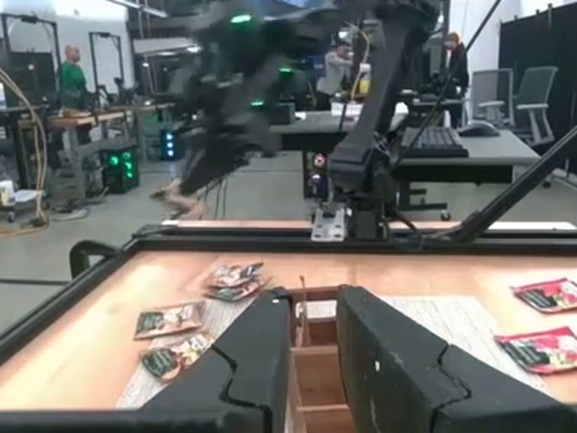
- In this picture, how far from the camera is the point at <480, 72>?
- 4898 mm
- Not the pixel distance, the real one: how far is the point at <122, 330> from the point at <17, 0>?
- 5955 mm
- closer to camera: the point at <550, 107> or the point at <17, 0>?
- The point at <550, 107>
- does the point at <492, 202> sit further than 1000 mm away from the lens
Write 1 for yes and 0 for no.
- 0
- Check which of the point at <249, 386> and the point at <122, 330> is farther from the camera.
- The point at <122, 330>
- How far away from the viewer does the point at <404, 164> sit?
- 1189 mm
